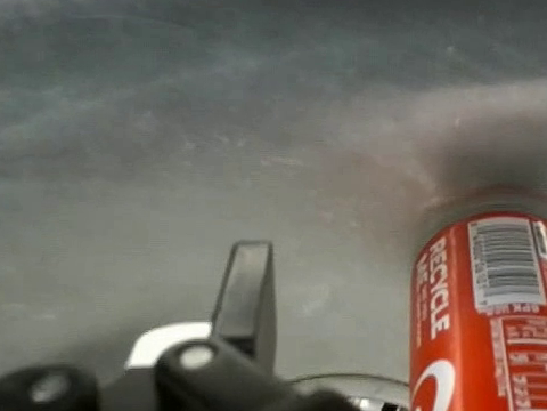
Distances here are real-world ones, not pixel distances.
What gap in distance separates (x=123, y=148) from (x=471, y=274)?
0.108 meters

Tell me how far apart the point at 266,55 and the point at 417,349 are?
0.091 metres

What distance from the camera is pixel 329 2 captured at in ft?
0.721

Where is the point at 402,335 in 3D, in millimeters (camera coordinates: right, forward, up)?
(44, 283, -44)

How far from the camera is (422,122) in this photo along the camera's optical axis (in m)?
0.236

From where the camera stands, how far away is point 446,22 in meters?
0.219

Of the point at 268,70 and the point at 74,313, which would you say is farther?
the point at 74,313

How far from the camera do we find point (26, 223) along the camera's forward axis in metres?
0.268

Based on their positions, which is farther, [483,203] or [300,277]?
[300,277]

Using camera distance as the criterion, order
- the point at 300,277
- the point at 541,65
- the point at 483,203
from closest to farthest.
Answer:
the point at 541,65, the point at 483,203, the point at 300,277

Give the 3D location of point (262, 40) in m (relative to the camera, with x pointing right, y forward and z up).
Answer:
(-0.003, 0.228, 0.045)

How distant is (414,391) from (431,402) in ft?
0.041

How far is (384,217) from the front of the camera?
255mm

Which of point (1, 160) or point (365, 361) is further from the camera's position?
point (365, 361)

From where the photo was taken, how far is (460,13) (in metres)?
0.217

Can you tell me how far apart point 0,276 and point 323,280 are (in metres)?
0.105

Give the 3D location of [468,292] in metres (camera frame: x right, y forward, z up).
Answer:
(0.052, 0.219, -0.023)

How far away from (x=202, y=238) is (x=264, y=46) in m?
0.069

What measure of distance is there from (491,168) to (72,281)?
14.0 centimetres

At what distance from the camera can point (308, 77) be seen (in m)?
0.232

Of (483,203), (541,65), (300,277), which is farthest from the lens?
(300,277)

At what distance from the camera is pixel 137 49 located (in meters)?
0.233

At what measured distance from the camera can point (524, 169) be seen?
24.1cm
